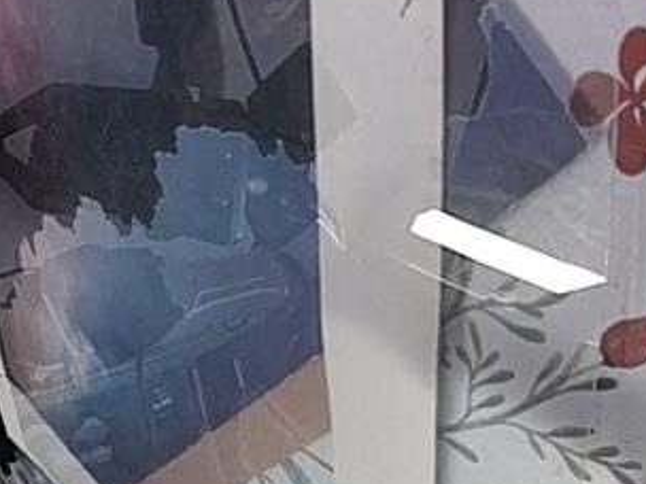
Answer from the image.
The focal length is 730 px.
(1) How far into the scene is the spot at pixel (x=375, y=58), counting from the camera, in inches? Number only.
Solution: 4.0
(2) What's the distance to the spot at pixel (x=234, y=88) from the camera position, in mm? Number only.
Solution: 130
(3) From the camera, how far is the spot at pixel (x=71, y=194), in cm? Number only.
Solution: 20.7
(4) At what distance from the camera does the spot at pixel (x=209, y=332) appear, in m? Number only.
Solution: 0.163
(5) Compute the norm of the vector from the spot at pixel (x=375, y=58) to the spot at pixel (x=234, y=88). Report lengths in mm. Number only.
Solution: 36
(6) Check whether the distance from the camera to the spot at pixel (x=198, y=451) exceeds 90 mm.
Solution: yes
